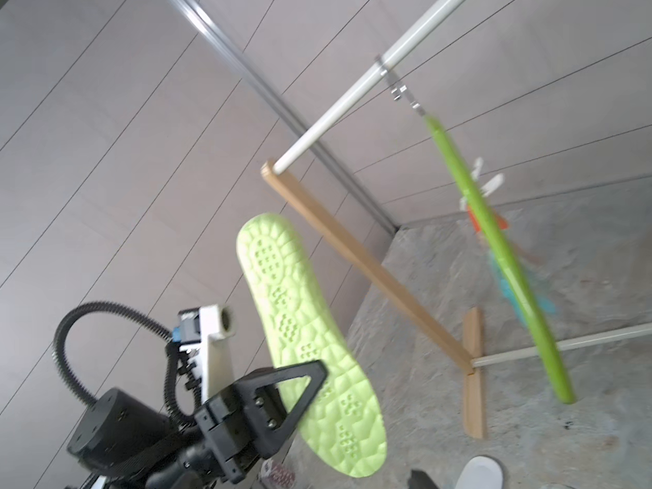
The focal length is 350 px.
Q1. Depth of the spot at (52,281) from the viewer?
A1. About 25.2 in from the camera.

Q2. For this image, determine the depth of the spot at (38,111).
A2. 25.9 in or so.

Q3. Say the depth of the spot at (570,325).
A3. Maybe 20.7 in.

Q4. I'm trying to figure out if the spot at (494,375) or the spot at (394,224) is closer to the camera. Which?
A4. Going with the spot at (494,375).

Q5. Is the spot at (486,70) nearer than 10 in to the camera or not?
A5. no

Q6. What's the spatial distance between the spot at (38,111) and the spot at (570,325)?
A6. About 38.6 in, straight-line.

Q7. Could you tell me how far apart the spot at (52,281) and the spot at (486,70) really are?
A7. I get 33.4 in.

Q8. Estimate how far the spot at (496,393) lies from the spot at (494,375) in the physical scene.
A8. I get 1.1 in.

